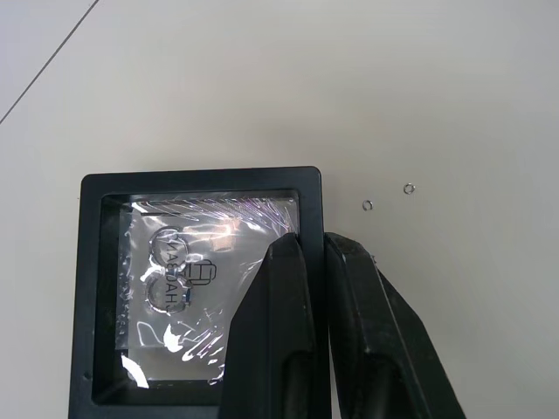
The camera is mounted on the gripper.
> Along the viewing direction, how far away is pixel (x=260, y=244)? In inches, please. Leave out the unit.
4
> For this image, determine the depth of pixel (x=196, y=147). In inches, please. Leave out the unit.
5
> Estimate how far from the lens pixel (x=275, y=221) is. In inches, please. Leave out the unit.
4
